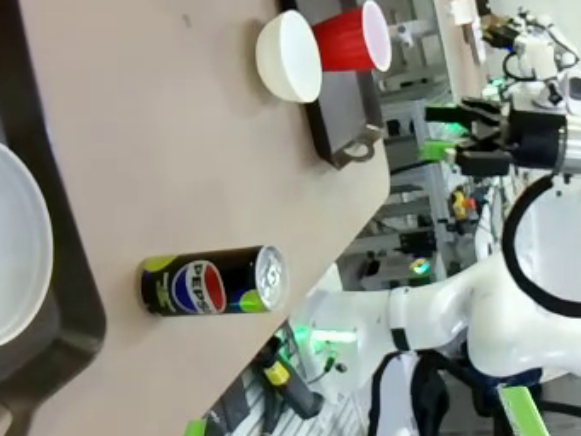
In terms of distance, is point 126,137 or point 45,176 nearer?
point 45,176

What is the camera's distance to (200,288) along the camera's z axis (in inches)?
20.07

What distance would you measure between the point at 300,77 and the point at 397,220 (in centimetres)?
229.4

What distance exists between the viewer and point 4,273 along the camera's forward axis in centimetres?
36.5

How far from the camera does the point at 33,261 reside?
14.48 inches

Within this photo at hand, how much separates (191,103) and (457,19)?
216.0cm

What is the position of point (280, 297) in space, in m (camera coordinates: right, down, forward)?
(-0.009, 0.067, 0.521)

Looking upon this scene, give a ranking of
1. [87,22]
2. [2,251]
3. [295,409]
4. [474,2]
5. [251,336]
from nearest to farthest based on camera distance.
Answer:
[2,251] < [87,22] < [251,336] < [295,409] < [474,2]

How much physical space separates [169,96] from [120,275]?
219 millimetres

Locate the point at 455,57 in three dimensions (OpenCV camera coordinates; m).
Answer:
(0.696, -0.679, 2.488)

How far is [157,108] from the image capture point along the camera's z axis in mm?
635

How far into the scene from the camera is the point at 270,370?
100.7cm

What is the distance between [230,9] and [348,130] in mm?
328

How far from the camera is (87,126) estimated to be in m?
0.52

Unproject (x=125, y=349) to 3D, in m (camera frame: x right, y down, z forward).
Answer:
(-0.151, 0.121, 0.542)

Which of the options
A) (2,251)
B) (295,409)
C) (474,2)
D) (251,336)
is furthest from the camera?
(474,2)

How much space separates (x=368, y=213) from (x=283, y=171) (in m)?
0.28

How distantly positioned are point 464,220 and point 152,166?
2360mm

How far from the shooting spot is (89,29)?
20.76 inches

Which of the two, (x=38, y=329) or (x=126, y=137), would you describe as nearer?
(x=38, y=329)

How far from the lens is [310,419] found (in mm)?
1154

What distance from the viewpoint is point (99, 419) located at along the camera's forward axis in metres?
0.49

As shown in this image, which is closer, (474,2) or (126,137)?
(126,137)
